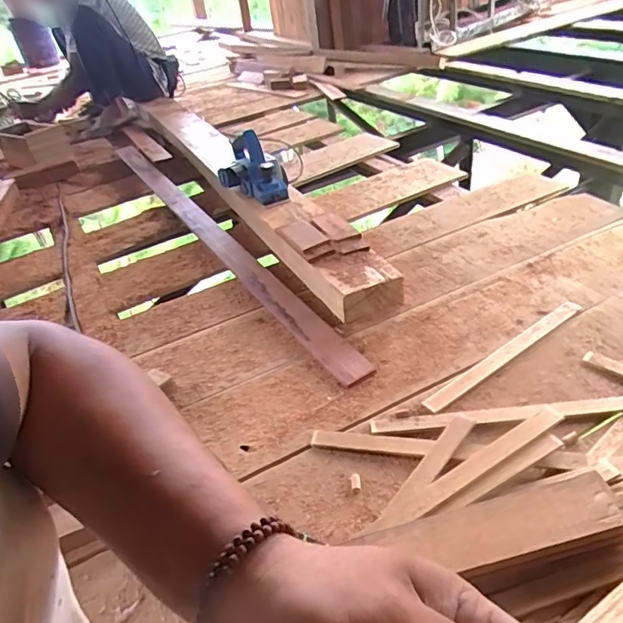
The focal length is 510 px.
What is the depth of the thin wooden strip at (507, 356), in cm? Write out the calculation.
Endpoints: (426, 410), (576, 303)
Physical size ≈ 32.4 cm
Apparent size = √((576 - 426)² + (410 - 303)²) = 184 px
Distance from the camera = focal length · physical size / apparent size = 510 · 32.4 / 184 = 89.8 cm
